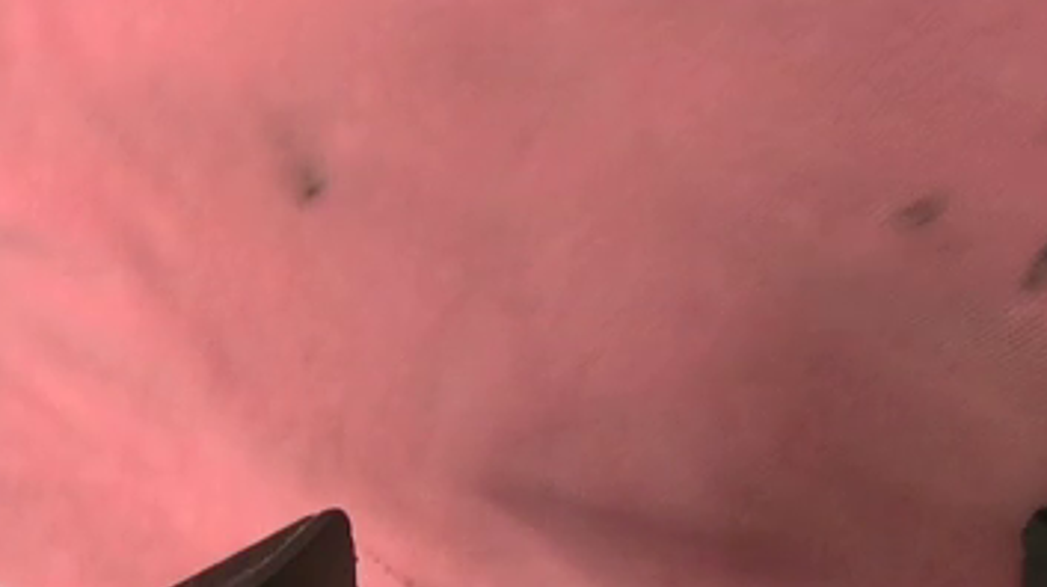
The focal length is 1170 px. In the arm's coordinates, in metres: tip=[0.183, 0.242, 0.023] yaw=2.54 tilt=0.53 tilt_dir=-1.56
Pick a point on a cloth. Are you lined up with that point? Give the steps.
Cloth: at (698, 146)
Spot straight below the gripper: (715, 503)
Error right in the image ≈ -0.003 m
Error up in the image ≈ 0.049 m
Image right, in the arm's axes = (cos(yaw), sin(yaw)) = (cos(2.54), sin(2.54)) = (-0.824, 0.566)
Image up, in the arm's axes = (-sin(yaw), cos(yaw)) = (-0.566, -0.824)
Move = error right * image right + error up * image up = -0.003 * (-0.824, 0.566) + 0.049 * (-0.566, -0.824) = (-0.025, -0.042) m
Target = tip + move = (0.183, 0.242) + (-0.025, -0.042) = (0.158, 0.200) m
Distance to move = sqrt((-0.025)^2 + (-0.042)^2) = 0.049 m
Lined up (within 0.02 m)? 0.049 >= 0.02, so no
